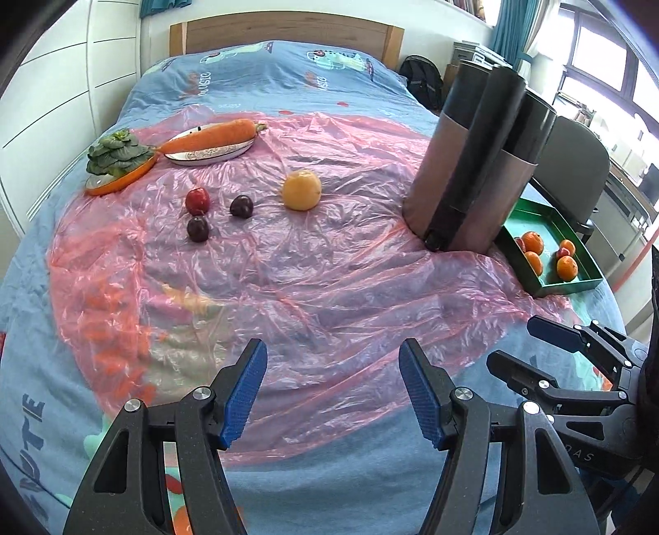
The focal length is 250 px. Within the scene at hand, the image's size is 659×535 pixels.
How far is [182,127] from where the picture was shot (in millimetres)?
438

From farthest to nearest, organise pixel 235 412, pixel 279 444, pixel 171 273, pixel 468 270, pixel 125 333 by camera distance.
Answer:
pixel 468 270, pixel 171 273, pixel 125 333, pixel 279 444, pixel 235 412

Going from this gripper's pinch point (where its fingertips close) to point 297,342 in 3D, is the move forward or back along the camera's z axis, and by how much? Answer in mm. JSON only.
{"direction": "forward", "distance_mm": 66}

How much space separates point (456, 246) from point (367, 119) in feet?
1.444

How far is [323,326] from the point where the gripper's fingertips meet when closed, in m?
0.079

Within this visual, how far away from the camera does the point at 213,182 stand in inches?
12.49

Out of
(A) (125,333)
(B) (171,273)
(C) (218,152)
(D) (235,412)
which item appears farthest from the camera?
(C) (218,152)

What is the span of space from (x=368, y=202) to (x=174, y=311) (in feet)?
0.855

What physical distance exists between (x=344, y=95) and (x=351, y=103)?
0.161 m

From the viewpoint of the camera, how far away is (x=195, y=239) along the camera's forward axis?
248mm

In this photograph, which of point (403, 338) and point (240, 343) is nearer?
point (240, 343)

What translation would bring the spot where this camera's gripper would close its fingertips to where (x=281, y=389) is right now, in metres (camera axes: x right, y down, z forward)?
(-0.036, 0.047, 0.040)

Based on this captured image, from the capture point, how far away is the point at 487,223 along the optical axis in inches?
10.12

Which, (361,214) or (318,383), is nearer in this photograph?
(318,383)

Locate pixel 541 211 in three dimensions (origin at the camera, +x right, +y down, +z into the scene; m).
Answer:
(0.488, -0.155, 0.420)

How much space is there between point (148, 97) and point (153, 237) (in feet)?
3.371

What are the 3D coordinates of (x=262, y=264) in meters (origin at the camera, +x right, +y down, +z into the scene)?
(-0.067, -0.013, 0.242)

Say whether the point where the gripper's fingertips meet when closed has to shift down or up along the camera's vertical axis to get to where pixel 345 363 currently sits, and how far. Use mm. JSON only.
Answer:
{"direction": "down", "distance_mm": 32}

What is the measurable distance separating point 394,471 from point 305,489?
6.4 cm

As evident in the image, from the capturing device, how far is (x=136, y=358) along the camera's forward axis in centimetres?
16.0

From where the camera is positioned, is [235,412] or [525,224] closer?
[235,412]

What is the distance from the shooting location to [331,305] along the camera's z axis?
0.222 m

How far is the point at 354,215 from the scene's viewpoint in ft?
1.001

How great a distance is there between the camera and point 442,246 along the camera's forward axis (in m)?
0.287

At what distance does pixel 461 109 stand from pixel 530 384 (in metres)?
0.254

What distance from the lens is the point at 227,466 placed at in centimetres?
12.9

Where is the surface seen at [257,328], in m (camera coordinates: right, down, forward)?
(-0.061, 0.041, 0.200)
